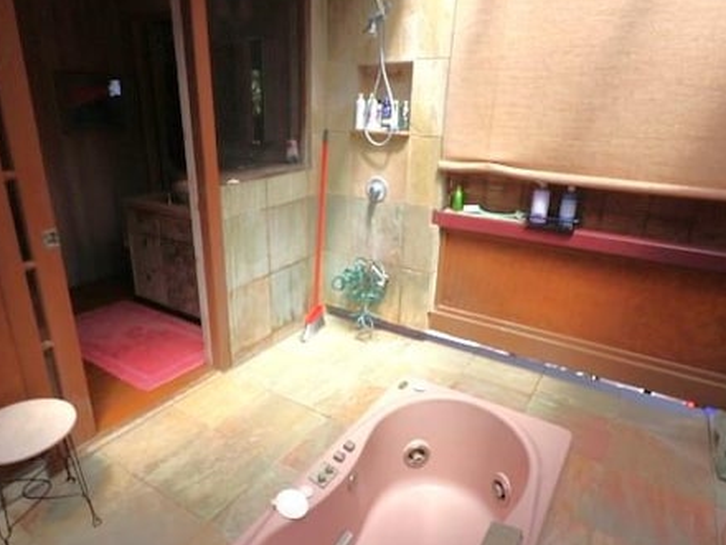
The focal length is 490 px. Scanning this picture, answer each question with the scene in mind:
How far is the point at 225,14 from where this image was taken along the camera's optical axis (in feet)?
8.32

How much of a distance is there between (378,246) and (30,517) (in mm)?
2253

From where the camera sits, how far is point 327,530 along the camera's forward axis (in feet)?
6.07

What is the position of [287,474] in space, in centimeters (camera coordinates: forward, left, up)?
(203, 32, -85)

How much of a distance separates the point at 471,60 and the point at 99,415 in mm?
2602

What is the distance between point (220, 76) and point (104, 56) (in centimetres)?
184

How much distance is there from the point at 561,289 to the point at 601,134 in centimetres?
84

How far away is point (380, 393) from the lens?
2.64 metres

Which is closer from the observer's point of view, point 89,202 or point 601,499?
point 601,499

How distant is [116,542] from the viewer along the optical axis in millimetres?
1677

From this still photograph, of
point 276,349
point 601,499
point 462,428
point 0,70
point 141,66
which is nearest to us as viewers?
point 0,70

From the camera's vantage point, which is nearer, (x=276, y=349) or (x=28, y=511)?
(x=28, y=511)

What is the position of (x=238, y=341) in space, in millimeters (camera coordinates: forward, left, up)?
(2865, 751, -411)

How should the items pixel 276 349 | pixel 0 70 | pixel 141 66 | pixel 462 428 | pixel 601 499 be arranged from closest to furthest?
pixel 0 70
pixel 601 499
pixel 462 428
pixel 276 349
pixel 141 66

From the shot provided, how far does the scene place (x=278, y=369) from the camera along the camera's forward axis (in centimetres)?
285

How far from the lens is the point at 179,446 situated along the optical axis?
218cm

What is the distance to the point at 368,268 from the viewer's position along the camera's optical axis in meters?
3.21

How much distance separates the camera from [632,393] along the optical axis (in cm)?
271

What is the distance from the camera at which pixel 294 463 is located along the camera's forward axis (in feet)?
6.86

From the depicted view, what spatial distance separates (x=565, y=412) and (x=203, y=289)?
1999 mm

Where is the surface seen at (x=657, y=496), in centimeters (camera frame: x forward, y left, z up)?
(203, -118, -90)

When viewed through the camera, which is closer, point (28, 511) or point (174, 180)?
point (28, 511)

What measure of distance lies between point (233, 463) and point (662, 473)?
6.05 feet
